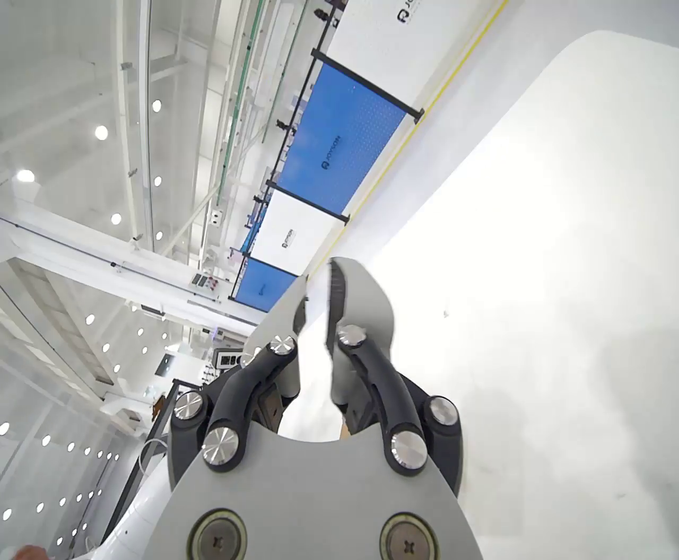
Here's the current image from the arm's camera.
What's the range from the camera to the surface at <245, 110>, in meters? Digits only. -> 3.975
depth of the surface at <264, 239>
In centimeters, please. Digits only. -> 321.0
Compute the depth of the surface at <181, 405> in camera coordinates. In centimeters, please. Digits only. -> 7.1
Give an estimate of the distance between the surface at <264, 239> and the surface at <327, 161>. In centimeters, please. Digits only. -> 121.7
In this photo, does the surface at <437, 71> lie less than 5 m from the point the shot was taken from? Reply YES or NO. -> YES
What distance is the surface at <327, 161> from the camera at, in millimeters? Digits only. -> 2719
